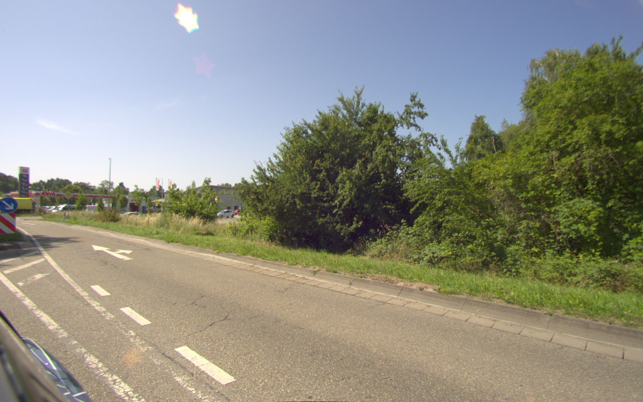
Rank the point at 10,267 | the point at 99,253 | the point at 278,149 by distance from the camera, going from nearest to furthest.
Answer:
the point at 10,267 → the point at 99,253 → the point at 278,149

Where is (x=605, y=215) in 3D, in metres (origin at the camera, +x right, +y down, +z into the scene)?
(6.29, 0.33, 7.27)

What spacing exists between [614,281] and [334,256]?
298 inches

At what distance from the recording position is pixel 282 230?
13.4m

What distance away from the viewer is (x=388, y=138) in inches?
499

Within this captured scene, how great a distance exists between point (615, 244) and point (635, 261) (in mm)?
446

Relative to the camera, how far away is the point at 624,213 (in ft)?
25.9

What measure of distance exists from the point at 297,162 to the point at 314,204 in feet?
5.58

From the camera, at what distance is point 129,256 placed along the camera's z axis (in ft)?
35.0

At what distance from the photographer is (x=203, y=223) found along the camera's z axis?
2582 cm

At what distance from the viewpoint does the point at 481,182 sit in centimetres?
981

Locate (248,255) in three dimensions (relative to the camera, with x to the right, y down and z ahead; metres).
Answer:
(-1.97, 1.55, 9.65)

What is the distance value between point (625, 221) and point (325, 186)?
27.3ft

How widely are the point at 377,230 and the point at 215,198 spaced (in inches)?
743

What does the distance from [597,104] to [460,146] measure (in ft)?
11.5

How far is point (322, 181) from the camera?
11.1m

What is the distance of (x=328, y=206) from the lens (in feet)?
39.5

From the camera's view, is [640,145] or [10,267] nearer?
[640,145]

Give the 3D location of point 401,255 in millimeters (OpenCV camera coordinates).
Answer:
(2394, 1517, 9430)

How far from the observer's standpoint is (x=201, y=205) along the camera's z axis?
2576 cm

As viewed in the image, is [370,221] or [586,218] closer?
[586,218]

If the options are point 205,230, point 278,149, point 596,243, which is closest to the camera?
point 596,243

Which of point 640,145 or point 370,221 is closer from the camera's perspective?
point 640,145
